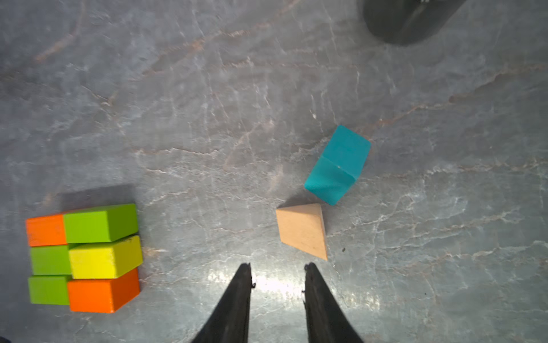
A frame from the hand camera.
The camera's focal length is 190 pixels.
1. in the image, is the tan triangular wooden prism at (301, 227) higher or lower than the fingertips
higher
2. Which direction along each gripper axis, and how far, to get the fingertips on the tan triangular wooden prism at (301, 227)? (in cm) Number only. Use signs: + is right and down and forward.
(2.1, 2.2, 5.6)
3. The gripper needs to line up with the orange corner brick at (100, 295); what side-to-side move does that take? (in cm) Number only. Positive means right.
-17.5
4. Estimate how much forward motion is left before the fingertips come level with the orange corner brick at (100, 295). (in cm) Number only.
5.4
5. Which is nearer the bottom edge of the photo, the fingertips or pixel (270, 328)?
pixel (270, 328)
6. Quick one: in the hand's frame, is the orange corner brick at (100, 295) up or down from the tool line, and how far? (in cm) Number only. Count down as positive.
10.5
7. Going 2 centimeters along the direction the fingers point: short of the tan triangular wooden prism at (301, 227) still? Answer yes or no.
yes
